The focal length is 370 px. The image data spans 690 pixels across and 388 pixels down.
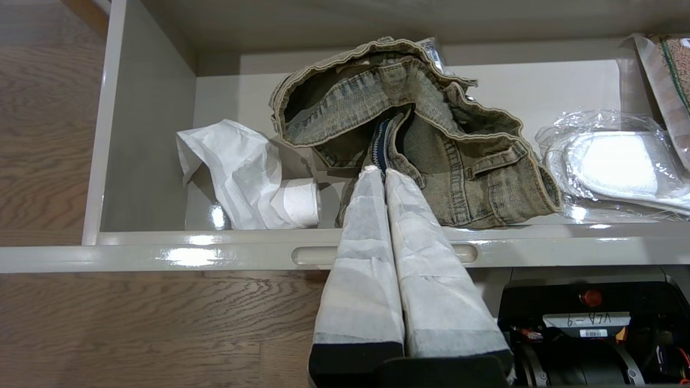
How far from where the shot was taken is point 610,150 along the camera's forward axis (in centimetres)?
42.2

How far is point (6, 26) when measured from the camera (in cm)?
106.7

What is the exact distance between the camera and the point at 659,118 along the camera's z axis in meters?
0.450

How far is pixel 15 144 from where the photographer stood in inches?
38.69

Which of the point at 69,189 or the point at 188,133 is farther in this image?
the point at 69,189

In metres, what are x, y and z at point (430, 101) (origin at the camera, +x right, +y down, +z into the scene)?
(0.068, -0.073, 0.293)

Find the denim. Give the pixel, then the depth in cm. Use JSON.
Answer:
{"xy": [439, 157], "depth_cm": 29.8}

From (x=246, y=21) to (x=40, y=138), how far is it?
2.840 feet

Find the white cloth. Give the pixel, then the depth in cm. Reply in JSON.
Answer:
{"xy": [242, 173], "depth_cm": 39.9}

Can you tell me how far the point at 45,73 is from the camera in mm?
1023

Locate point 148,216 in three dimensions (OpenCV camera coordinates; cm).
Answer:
(-21.8, 2.6, 40.9)

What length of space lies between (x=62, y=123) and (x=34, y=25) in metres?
0.328

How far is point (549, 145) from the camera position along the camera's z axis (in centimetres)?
45.5

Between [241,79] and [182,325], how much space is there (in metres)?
0.602

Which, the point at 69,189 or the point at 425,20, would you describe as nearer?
the point at 425,20

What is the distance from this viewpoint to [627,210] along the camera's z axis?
1.389 feet

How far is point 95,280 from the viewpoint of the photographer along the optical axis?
880 mm

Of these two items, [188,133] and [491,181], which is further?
[188,133]

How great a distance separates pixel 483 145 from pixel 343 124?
0.120 m
